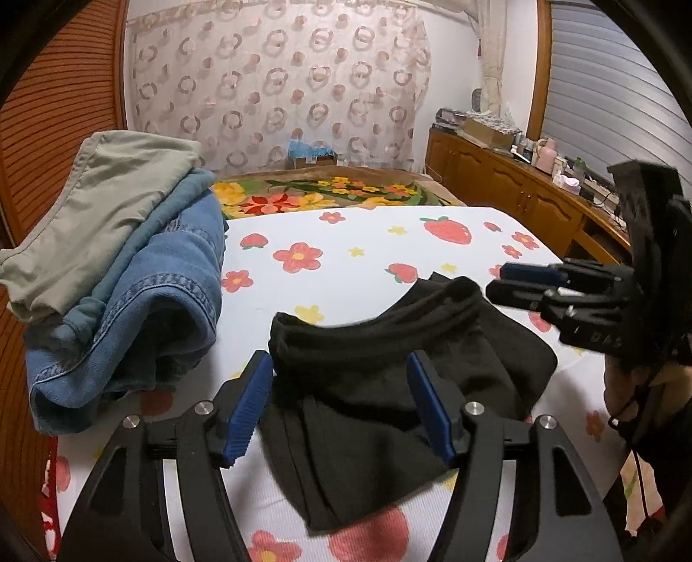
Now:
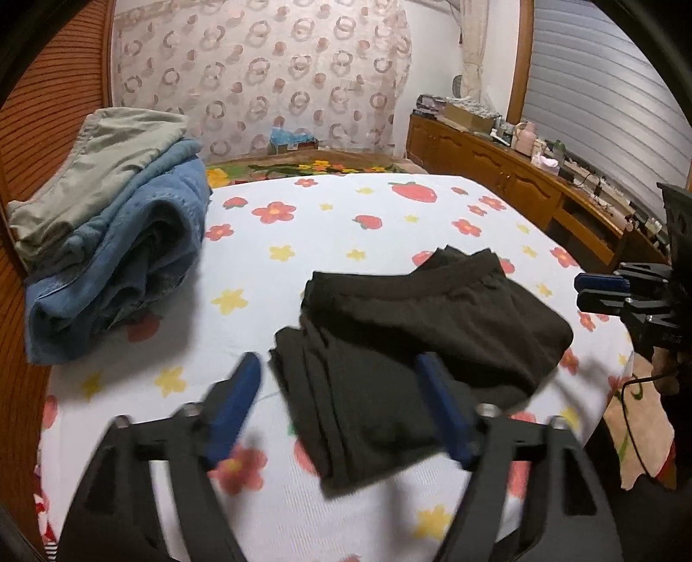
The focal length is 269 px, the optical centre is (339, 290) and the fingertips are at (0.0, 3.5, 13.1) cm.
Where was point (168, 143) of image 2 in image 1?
[173, 182]
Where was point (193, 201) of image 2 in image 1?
[205, 278]
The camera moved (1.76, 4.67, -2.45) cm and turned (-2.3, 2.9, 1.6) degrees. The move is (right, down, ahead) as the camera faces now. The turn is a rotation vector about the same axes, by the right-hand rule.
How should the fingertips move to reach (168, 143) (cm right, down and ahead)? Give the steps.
In image 1: (173, 182)
Lens distortion: too large to triangulate
Estimated depth ~ 17.6 cm
Right of the camera ~ -15.2 cm
Down from the camera ~ -13.1 cm
Offset = (right, down, depth) - fingertips = (-15.2, -13.1, 17.6) - (0.0, 3.5, 13.1) = (-15.2, -16.6, 4.5) cm
Is that point where the fingertips would close? no
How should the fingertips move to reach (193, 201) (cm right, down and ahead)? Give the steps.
In image 1: (205, 278)
Lens distortion: too large to triangulate
Estimated depth ~ 14.2 cm
Right of the camera ~ -9.0 cm
Down from the camera ~ -5.5 cm
Offset = (right, down, depth) - fingertips = (-9.0, -5.5, 14.2) - (0.0, 3.5, 13.1) = (-9.0, -9.0, 1.1) cm
Is that point where the fingertips would close? no
